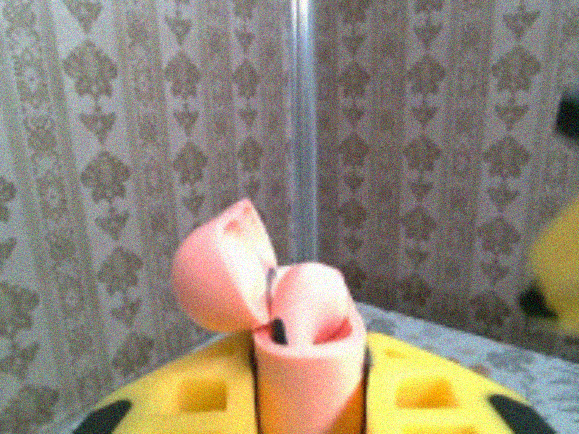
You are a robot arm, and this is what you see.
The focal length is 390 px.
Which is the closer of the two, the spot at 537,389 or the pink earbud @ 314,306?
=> The pink earbud @ 314,306.
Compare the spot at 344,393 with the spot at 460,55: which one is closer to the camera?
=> The spot at 344,393.
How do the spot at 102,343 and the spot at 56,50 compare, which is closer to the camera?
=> The spot at 56,50.
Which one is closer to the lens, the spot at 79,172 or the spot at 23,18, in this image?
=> The spot at 23,18.
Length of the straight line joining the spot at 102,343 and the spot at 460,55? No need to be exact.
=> 708mm.
